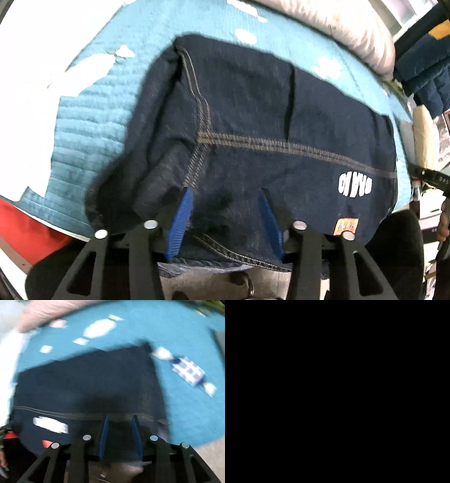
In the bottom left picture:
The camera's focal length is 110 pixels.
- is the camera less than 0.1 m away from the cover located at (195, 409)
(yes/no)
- No
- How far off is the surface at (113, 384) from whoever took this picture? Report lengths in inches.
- 10.2 in
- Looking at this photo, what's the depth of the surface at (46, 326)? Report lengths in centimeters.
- 43.4 cm
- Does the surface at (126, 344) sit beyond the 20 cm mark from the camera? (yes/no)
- Yes
